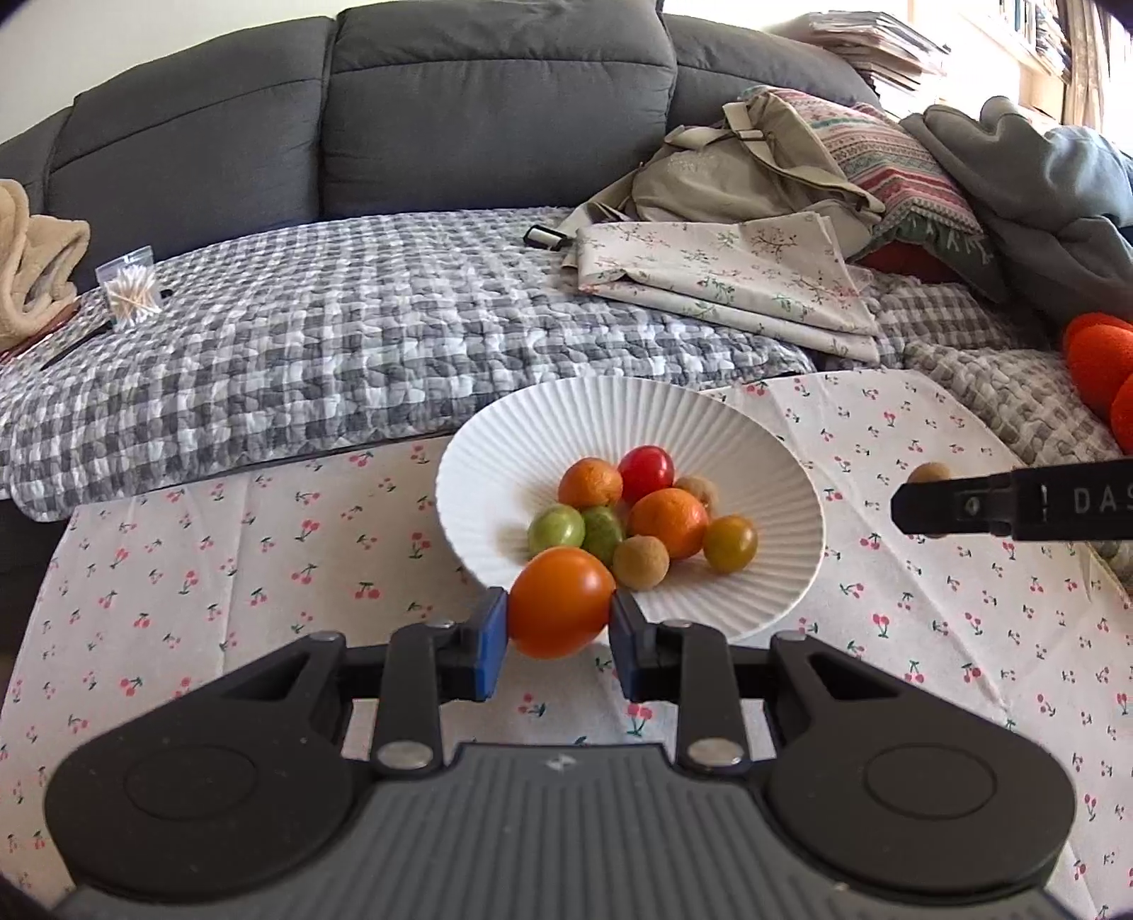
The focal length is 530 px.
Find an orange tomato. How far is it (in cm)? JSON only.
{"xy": [561, 601], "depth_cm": 14.6}
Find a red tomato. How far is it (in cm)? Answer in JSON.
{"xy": [646, 472], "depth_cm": 30.1}
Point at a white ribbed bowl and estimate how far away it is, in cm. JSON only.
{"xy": [616, 418], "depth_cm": 35.3}
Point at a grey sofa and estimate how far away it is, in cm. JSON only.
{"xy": [496, 106], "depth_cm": 67.0}
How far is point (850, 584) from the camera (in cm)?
28.0
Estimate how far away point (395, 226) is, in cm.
65.2
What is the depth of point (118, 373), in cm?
32.9
